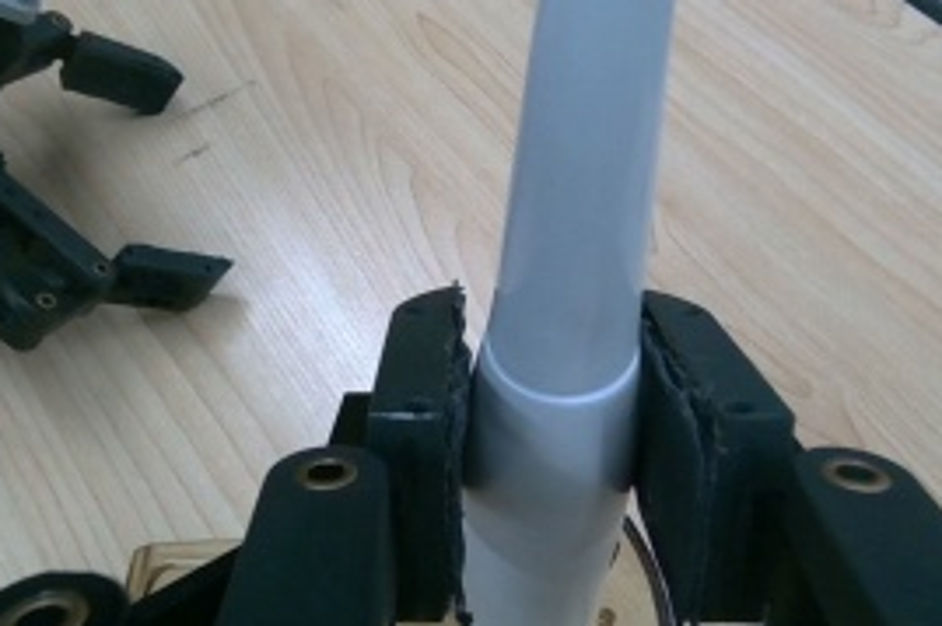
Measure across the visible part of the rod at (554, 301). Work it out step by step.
Actual size ≈ 1.7 cm
Opposite edges: (493, 296), (640, 310)
Apparent size = sqrt((640 - 493)^2 + (310 - 296)^2) = 148 px
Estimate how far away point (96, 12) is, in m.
0.34
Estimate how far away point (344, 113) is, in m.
0.32
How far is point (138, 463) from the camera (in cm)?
24.6
